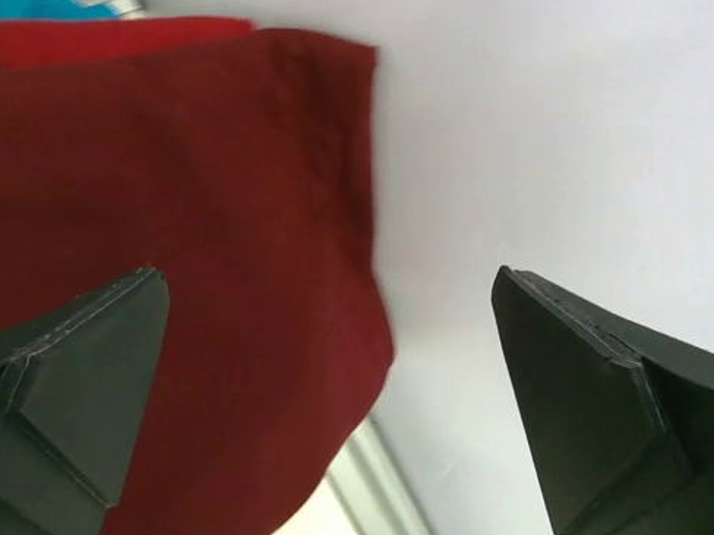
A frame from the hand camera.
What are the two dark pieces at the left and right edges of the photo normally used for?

They are gripper jaws, normally used for grasping and holding objects.

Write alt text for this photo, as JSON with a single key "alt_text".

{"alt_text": "Dark red fabric against a plain white surface, seen between two dark gripper fingers."}

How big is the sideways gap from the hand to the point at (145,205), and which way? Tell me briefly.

2.9 inches left, more or less.

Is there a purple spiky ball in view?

No, there is no purple spiky ball in view.

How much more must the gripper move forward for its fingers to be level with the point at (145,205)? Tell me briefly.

It's 2.8 inches.

